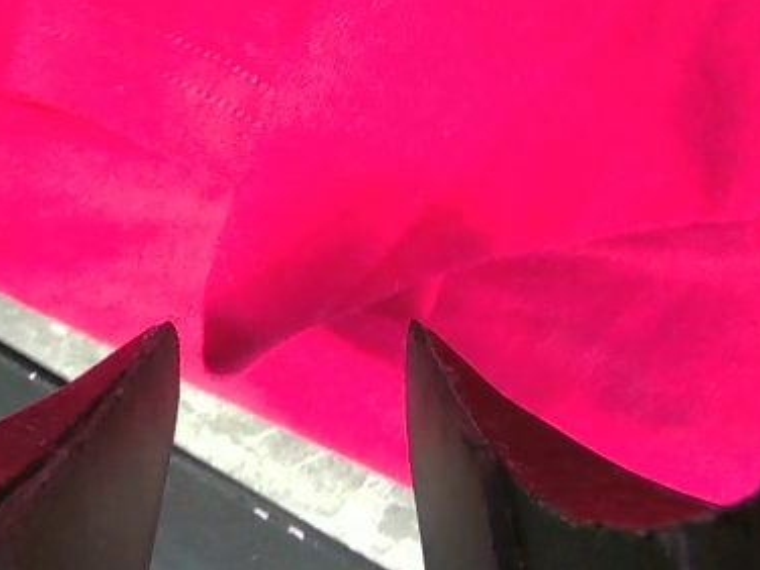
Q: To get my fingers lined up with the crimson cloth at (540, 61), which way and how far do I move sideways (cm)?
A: 3.8 centimeters right
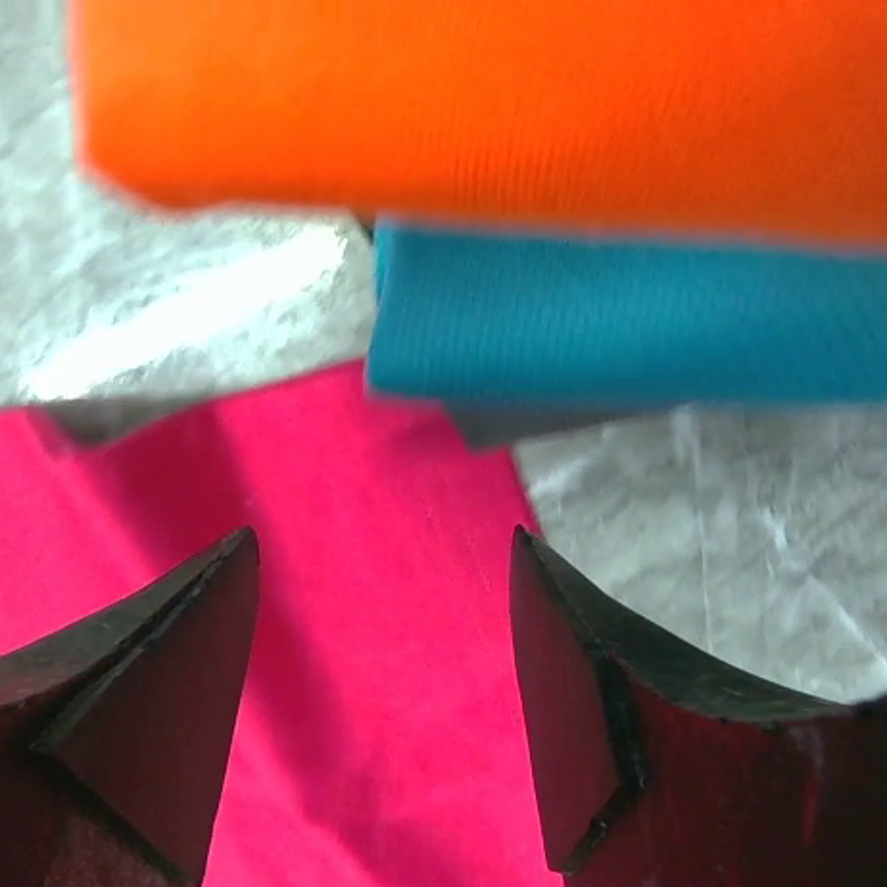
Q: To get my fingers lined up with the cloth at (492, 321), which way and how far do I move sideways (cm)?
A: 1.4 centimeters right
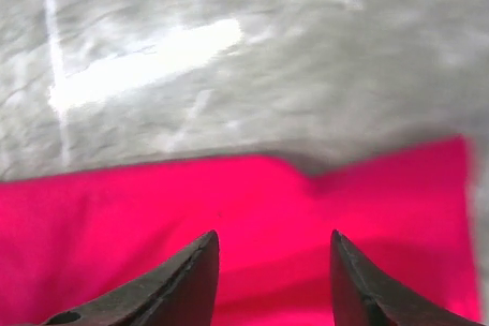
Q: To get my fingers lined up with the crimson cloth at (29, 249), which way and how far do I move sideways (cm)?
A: 15.6 centimeters left
